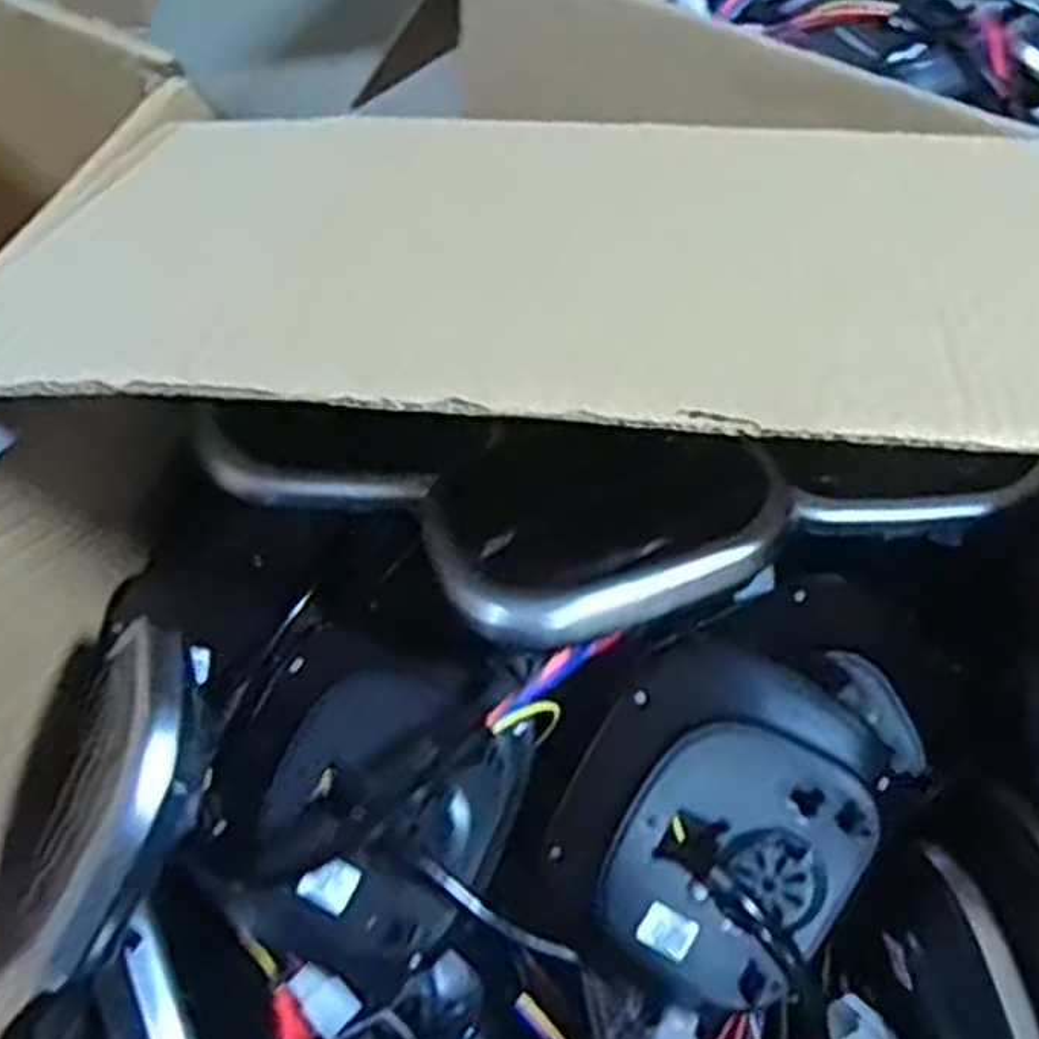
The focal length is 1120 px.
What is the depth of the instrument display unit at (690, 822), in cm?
45.5
